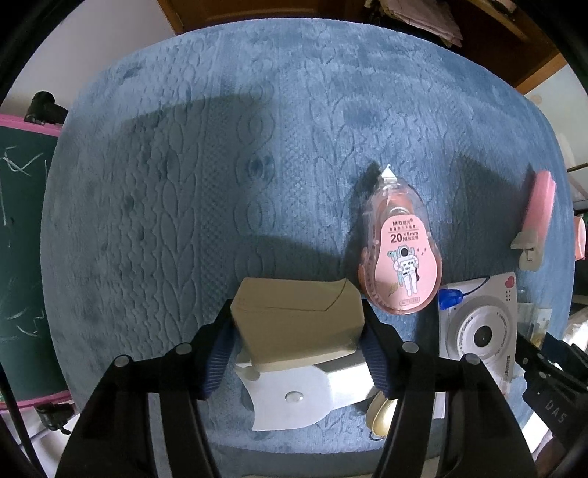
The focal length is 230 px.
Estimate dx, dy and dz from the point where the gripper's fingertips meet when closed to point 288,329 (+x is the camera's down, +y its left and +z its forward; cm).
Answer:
(0.0, 0.2, -4.2)

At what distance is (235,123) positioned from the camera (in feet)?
0.384

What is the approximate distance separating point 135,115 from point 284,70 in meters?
0.117

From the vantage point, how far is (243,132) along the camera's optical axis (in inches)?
4.61

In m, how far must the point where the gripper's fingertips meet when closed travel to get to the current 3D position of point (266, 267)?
0.031

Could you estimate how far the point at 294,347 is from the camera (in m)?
0.086

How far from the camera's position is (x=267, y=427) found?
9.9cm

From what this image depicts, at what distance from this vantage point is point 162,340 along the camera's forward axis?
11.7cm

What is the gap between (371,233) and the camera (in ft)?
0.339

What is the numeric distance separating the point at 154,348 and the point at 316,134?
0.550 feet

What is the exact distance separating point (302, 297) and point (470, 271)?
111 mm

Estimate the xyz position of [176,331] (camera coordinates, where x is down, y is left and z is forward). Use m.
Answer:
(0.052, 0.071, 0.117)

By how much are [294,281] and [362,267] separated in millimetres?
33

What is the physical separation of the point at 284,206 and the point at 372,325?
72mm

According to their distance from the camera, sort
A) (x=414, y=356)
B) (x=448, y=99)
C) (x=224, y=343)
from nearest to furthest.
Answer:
(x=414, y=356) < (x=224, y=343) < (x=448, y=99)

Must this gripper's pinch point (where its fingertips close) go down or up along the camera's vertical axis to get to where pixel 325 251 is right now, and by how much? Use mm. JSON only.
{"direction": "up", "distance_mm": 32}

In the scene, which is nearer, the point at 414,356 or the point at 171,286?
the point at 414,356

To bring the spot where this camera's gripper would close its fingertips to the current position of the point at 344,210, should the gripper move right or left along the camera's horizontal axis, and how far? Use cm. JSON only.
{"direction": "right", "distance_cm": 2.6}

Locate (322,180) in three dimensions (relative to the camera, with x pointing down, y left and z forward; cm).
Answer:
(-3.5, -1.5, 11.6)

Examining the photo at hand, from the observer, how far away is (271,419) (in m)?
0.099

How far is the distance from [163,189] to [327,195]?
0.320 ft

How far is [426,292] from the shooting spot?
0.099 metres

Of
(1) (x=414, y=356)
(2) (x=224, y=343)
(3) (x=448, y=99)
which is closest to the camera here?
(1) (x=414, y=356)

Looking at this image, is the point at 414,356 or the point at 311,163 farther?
the point at 311,163

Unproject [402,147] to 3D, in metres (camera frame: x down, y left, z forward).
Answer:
(-0.058, -0.065, 0.115)

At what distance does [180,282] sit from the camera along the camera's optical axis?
117mm

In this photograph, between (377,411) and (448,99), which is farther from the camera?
(448,99)
